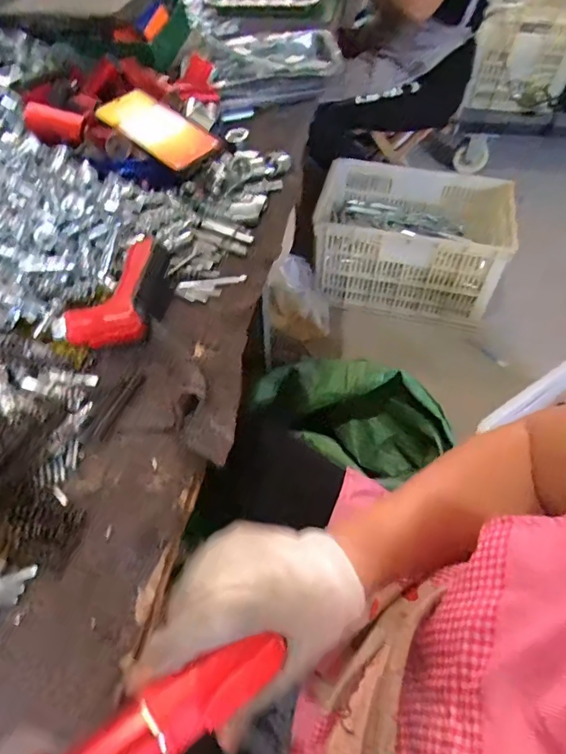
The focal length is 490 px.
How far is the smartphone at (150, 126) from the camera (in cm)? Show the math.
Edge pixels: (111, 100), (202, 160)
True size across the view ≈ 13.5 cm
Apparent size = √((202 - 111)² + (160 - 100)²) = 109 px
Distance = focal length × true size / apparent size = 490 × 13.5 / 109 = 60.7 cm
